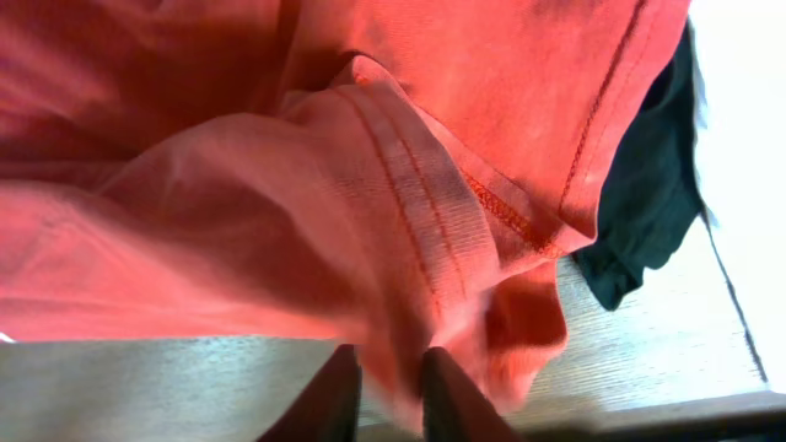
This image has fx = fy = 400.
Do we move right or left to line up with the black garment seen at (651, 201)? right
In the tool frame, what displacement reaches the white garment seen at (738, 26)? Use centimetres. right by 10.3 cm, then up by 7.5 cm, then forward by 5.9 cm
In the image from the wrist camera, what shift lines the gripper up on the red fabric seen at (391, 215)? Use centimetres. right by 0.0 cm, then up by 2.9 cm
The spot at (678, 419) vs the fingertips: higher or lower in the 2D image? lower
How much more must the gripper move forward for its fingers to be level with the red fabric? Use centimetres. about 2.4 cm
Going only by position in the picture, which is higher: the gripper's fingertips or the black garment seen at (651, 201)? the black garment seen at (651, 201)
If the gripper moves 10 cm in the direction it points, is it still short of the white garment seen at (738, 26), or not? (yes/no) no
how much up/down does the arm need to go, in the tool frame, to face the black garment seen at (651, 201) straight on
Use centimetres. up by 1.2 cm
